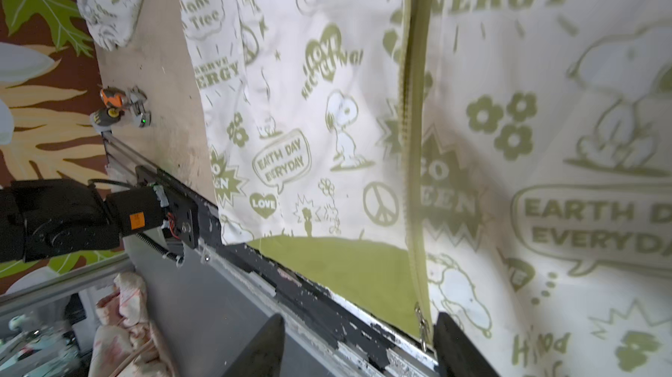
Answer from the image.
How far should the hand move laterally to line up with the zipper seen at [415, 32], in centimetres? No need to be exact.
For the zipper seen at [415, 32]: 3 cm to the right.
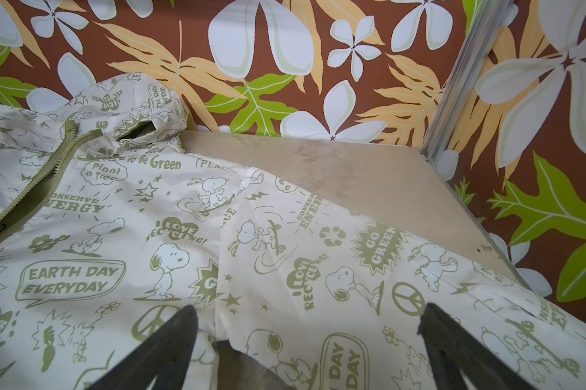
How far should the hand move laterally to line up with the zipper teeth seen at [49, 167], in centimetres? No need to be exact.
For the zipper teeth seen at [49, 167]: 33 cm to the left.
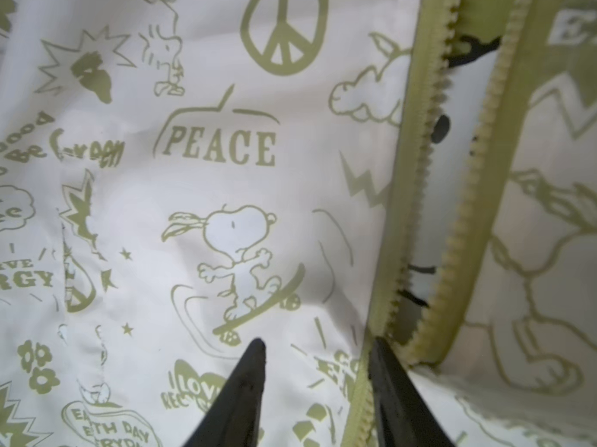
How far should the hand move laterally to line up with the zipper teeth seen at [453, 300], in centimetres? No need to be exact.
For the zipper teeth seen at [453, 300]: 4 cm to the right.
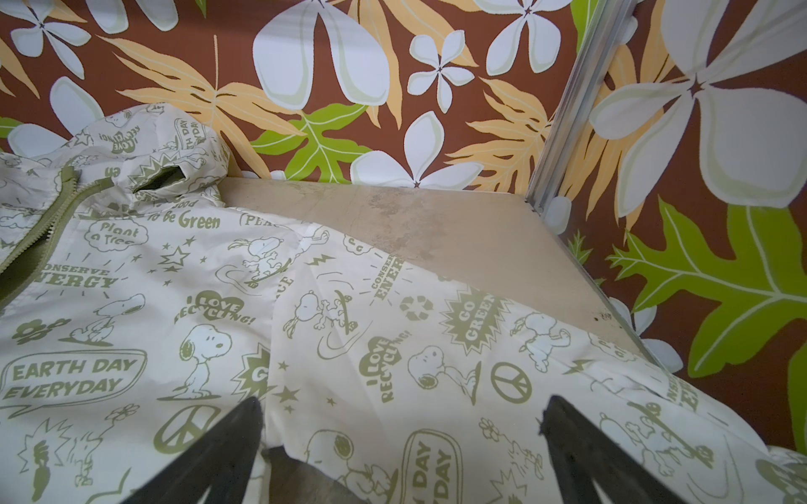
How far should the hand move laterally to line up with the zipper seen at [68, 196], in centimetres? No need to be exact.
For the zipper seen at [68, 196]: 33 cm to the left.
